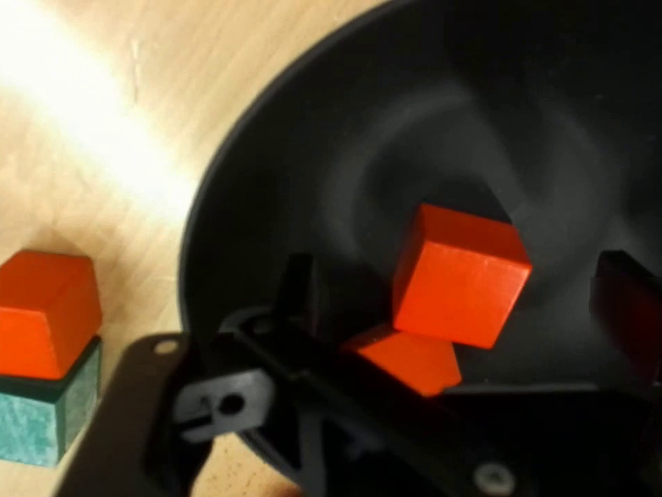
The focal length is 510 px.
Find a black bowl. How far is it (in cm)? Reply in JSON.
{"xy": [623, 109], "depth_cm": 14.6}
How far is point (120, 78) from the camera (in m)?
0.162
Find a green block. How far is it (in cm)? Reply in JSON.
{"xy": [35, 411], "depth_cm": 19.0}
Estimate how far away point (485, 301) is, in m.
0.164
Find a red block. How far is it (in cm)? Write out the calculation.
Position in the image: (464, 264)
Endpoints: (446, 340), (476, 216)
Apparent span = √((476 − 446)² + (340 − 216)²) = 128 px
True span ≈ 4.3 cm
Depth = focal length × true span ÷ apparent span = 510 × 4.3 ÷ 128 = 17.1 cm
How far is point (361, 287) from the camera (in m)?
0.193
